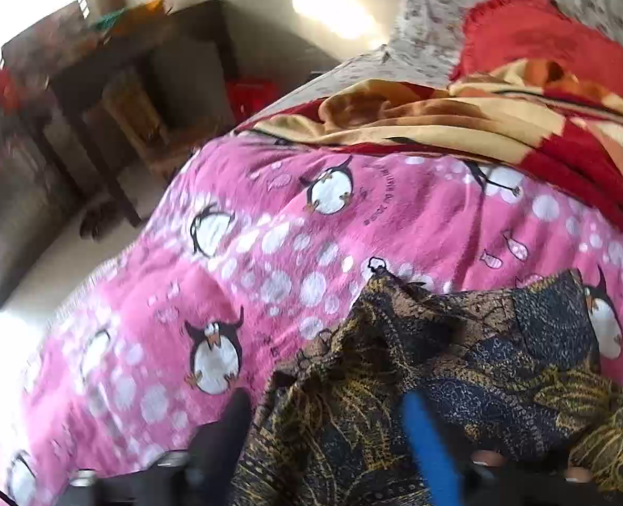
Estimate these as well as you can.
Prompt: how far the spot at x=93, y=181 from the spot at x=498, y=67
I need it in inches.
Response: 74.7 in.

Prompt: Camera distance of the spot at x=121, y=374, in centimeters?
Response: 17.3 cm.

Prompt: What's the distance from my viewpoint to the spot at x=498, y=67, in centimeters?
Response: 40.9 cm.

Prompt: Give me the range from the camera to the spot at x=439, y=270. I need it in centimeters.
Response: 16.4 cm.

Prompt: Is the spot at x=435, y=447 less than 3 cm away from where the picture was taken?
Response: No.

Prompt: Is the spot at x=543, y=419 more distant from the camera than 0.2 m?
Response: No.

